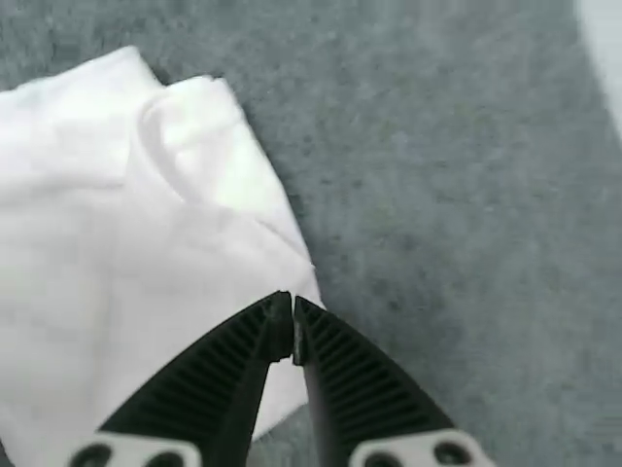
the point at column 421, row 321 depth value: 24.4 cm
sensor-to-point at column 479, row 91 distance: 25.7 cm
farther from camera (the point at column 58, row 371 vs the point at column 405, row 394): The point at column 58, row 371
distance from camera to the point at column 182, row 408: 8.5 cm
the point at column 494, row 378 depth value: 25.8 cm
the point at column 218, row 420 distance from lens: 8.4 cm
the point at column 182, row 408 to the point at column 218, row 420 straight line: 0.8 cm
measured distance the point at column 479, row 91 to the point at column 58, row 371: 25.6 cm
